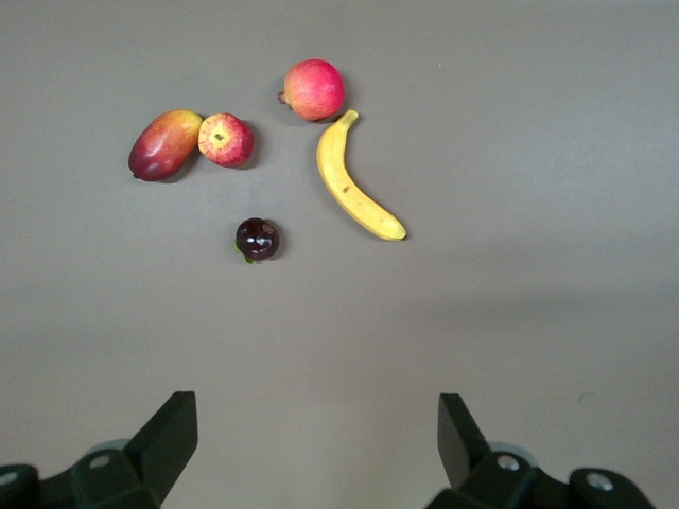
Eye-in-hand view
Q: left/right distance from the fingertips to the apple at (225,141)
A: 0.143 m to the left
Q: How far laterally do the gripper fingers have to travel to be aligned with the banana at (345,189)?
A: 0.013 m to the right
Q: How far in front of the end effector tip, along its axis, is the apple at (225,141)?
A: 0.386 m
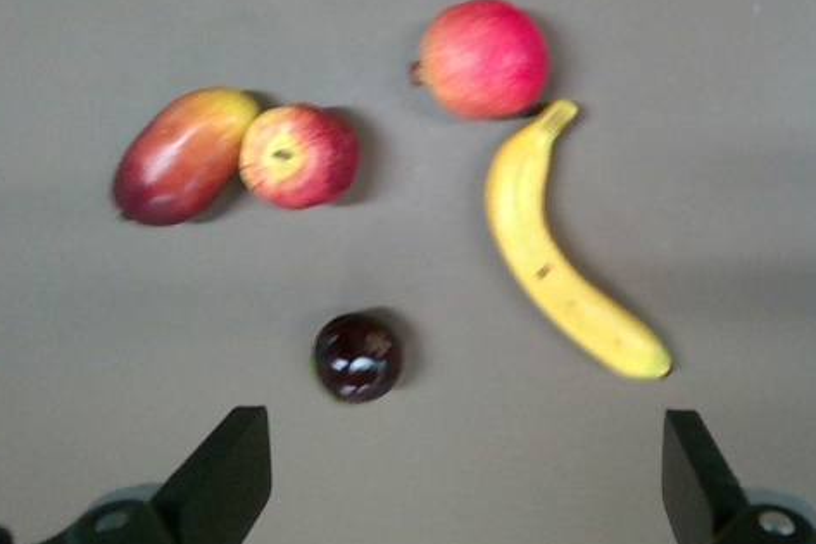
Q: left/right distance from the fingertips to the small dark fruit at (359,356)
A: 0.086 m to the left
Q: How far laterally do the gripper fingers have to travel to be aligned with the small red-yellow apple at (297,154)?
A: 0.121 m to the left
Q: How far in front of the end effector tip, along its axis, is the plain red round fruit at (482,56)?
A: 0.235 m
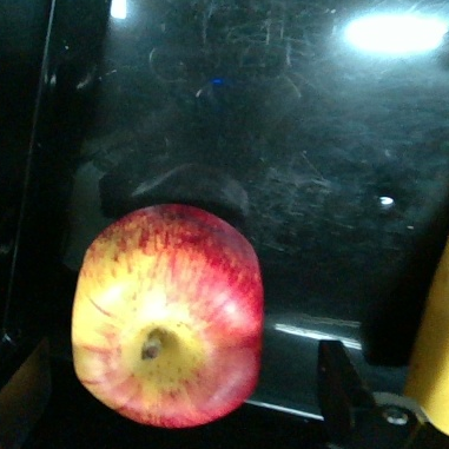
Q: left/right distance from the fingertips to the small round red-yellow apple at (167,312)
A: 0.003 m to the left
